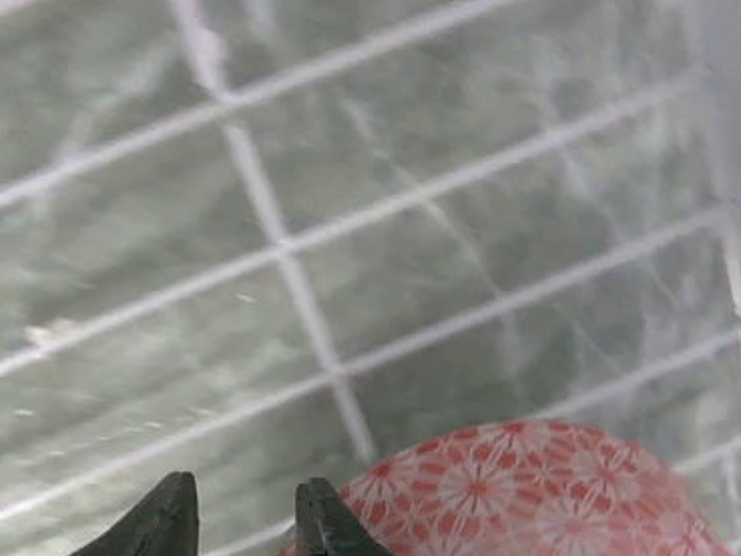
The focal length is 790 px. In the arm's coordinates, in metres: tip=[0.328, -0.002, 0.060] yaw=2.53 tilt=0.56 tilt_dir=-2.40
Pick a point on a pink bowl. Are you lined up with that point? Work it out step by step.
Pink bowl: at (523, 504)
Going straight down, the gripper lands at: (235, 394)
Offset right in the picture ~ 0.051 m
Offset up in the picture ~ -0.005 m
Picture right, in the arm's axes = (cos(yaw), sin(yaw)) = (cos(2.53), sin(2.53)) = (-0.819, 0.574)
Picture up, in the arm's axes = (-sin(yaw), cos(yaw)) = (-0.574, -0.819)
Move = offset right * picture right + offset up * picture up = 0.051 * (-0.819, 0.574) + (-0.005) * (-0.574, -0.819) = (-0.039, 0.033) m
Target = tip + move = (0.328, -0.002) + (-0.039, 0.033) = (0.289, 0.031) m
Length of the move = sqrt((-0.039)**2 + 0.033**2) = 0.051 m
Lined up (within 0.02 m)? 0.051 >= 0.02, so no
